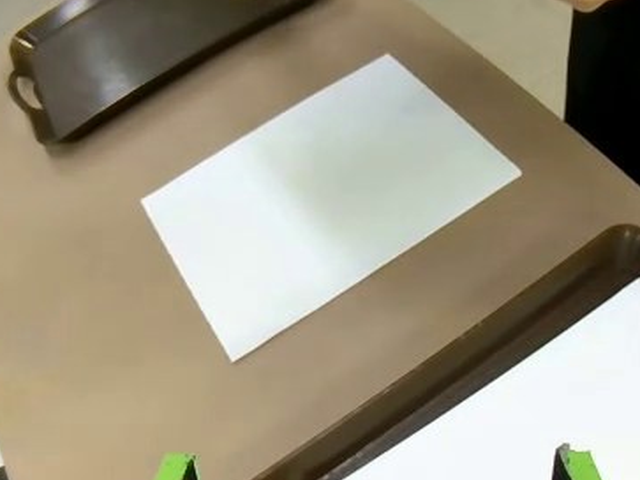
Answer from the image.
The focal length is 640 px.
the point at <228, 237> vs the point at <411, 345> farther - the point at <228, 237>
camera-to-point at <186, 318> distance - 533 mm
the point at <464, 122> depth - 583 mm
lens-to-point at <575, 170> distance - 530 mm
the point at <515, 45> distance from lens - 1888 mm
